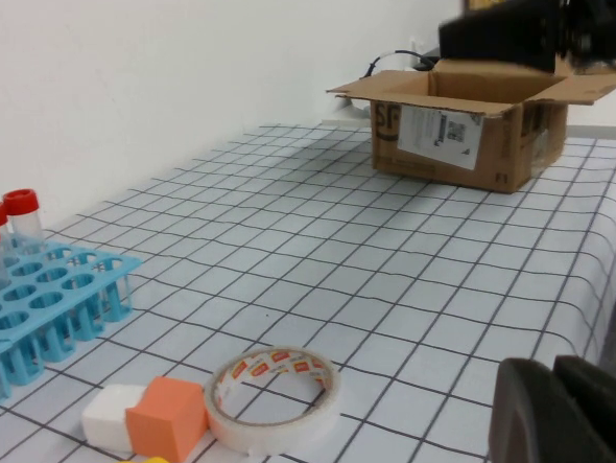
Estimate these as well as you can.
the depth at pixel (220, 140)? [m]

1.107

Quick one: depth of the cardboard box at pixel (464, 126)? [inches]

29.4

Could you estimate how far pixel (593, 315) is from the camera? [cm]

53.4

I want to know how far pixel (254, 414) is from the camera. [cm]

42.3

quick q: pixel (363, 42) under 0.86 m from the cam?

nope

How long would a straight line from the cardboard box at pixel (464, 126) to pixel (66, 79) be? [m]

0.496

